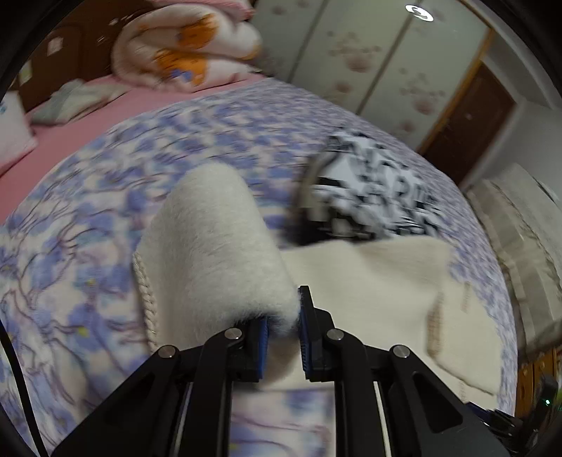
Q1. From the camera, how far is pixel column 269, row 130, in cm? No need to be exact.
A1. Around 54 centimetres

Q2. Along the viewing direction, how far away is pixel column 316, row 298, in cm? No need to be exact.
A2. Around 25 centimetres

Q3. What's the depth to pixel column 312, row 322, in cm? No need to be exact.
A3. Around 8 centimetres

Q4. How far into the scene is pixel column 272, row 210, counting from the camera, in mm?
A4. Around 349 millimetres

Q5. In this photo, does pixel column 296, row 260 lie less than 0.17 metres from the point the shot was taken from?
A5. No

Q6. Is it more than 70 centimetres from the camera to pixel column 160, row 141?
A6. No

